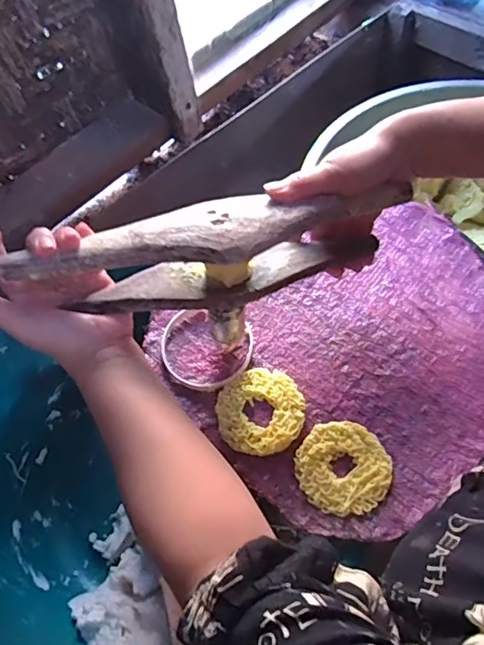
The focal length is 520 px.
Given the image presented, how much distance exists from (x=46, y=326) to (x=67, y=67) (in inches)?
17.25

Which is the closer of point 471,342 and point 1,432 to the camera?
point 471,342

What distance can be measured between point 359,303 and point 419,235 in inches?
3.88

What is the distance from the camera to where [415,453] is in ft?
1.437

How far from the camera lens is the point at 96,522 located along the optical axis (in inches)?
23.67

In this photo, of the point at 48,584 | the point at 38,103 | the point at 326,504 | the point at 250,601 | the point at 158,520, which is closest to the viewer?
the point at 250,601

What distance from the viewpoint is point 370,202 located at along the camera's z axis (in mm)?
405

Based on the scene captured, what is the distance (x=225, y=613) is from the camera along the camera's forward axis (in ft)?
0.900

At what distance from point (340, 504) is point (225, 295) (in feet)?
0.636

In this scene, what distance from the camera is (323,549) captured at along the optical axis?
30.2cm

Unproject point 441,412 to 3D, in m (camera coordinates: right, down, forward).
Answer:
(0.175, 0.079, 0.453)

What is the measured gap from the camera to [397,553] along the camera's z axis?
35.9 centimetres

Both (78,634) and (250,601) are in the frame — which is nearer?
(250,601)

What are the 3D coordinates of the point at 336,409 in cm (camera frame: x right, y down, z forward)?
(8.6, 7.9, 46.7)

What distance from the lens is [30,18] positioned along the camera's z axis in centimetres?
59.2

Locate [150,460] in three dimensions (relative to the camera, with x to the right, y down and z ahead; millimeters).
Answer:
(-60, 90, 337)

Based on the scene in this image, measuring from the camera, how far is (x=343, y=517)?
41.7 centimetres

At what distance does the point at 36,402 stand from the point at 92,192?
28.6 centimetres

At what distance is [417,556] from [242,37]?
721 millimetres

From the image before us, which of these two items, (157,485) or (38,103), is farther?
(38,103)

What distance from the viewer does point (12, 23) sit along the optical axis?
58.2 cm

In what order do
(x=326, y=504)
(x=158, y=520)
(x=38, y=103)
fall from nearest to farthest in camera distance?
(x=158, y=520)
(x=326, y=504)
(x=38, y=103)

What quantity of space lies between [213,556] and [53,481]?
0.379 metres
